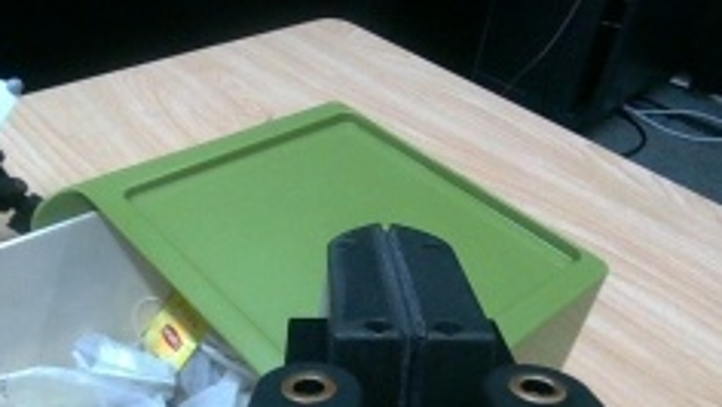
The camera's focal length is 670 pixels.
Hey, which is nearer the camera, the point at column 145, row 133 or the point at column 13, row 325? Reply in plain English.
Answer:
The point at column 13, row 325 is the nearer one.
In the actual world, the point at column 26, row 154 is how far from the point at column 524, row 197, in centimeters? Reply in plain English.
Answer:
Best guess: 36 cm.
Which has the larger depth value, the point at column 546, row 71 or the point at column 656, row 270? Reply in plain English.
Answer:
The point at column 546, row 71 is the farther one.
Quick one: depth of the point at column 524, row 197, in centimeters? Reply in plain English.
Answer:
Somewhere near 49 cm.
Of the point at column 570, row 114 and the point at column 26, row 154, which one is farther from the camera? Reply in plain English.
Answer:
The point at column 570, row 114 is more distant.
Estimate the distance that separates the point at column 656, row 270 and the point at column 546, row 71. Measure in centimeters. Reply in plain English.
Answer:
Straight line: 123 cm.
